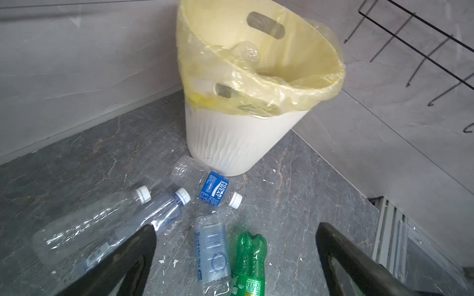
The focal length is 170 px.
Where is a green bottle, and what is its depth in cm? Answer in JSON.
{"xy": [249, 270], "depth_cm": 29.8}
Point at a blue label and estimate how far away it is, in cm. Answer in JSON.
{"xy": [216, 184], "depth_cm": 35.3}
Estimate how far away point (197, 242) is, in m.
0.304
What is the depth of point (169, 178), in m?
0.392
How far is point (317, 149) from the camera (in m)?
0.642
